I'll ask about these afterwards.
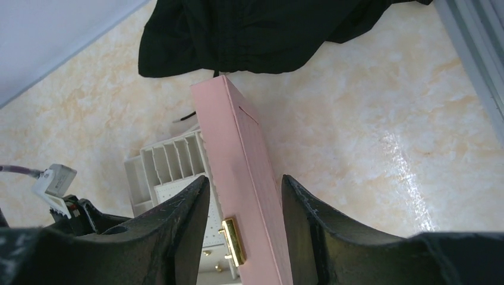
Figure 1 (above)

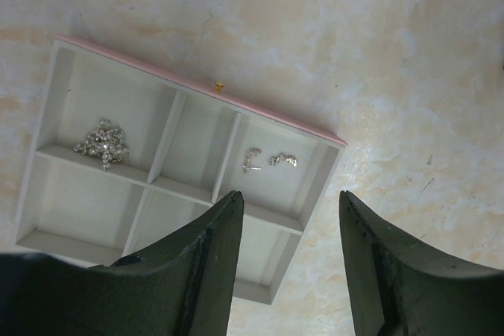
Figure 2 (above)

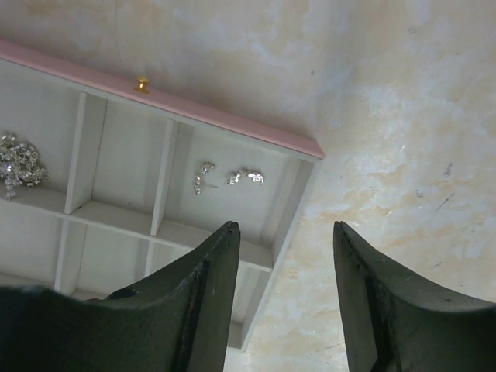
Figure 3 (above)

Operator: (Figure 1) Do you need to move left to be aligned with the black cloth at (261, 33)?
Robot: No
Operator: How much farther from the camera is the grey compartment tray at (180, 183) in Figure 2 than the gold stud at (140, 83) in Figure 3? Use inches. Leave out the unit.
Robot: 3.4
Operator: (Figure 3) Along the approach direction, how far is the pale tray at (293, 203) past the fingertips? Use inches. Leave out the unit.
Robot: 2.0
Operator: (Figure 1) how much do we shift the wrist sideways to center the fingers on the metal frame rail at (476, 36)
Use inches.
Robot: 11.5 right
